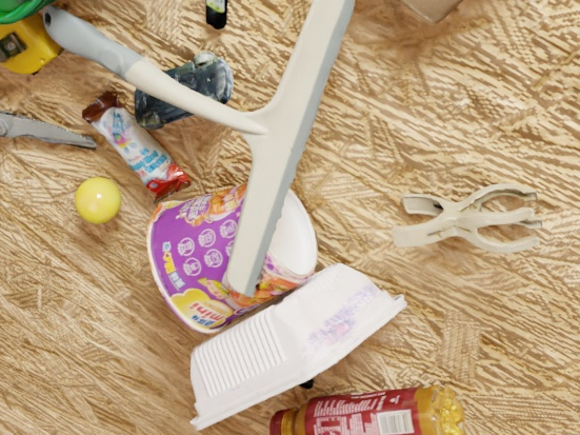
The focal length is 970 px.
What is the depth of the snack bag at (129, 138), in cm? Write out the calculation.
Edge pixels: (95, 99), (175, 191)
Physical span across the line of sight ~ 10.0 cm
Span in the image = sqrt((175 - 95)**2 + (191 - 99)**2) = 122 px
Distance = focal length * physical span / span in the image = 970 * 10.0 / 122 = 79.5 cm
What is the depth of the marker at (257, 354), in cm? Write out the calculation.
Edge pixels: (196, 374), (316, 374)
Physical span across the line of sight ~ 11.0 cm
Span in the image = 316 - 196 = 120 px
Distance = focal length * physical span / span in the image = 970 * 11.0 / 120 = 88.9 cm
